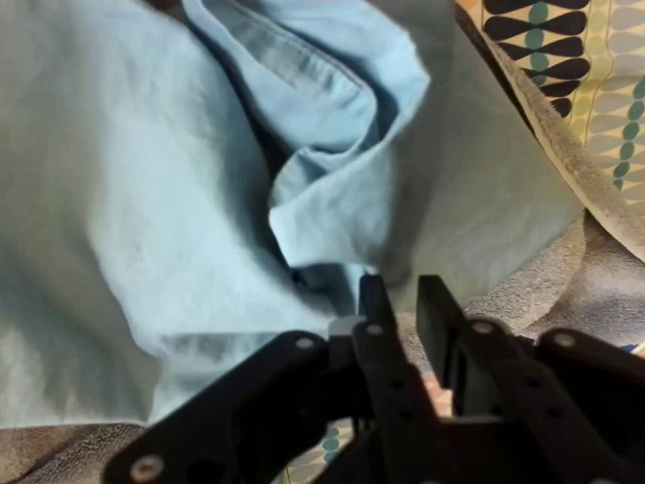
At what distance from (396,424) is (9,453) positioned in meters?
0.301

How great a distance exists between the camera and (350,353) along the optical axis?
0.122 metres

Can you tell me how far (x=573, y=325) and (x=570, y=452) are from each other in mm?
472

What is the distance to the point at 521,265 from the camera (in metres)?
0.384

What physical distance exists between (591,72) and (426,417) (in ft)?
1.360

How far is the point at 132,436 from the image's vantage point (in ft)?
1.037

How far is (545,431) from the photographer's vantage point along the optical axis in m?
0.084

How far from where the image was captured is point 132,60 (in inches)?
8.44

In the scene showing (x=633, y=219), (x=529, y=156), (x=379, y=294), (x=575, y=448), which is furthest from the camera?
(x=633, y=219)

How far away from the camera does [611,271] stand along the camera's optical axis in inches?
18.25

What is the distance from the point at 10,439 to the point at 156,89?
22.7cm

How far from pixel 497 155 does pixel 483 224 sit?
0.050 m

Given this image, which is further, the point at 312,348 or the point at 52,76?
the point at 52,76

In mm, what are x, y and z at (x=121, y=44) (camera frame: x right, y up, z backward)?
(-87, 86, -213)

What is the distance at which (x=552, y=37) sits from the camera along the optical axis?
38.5cm

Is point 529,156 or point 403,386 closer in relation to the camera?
point 403,386

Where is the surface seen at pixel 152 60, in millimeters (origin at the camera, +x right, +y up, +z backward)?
(-74, 79, -213)

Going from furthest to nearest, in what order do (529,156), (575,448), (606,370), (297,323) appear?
(529,156) > (297,323) > (606,370) > (575,448)

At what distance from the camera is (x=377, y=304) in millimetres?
145

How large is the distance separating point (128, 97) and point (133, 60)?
0.053 ft

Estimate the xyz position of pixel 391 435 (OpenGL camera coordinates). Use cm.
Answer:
(1.1, -3.2, -8.2)

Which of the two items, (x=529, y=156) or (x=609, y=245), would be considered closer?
(x=529, y=156)

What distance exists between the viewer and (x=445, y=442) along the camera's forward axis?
80 mm
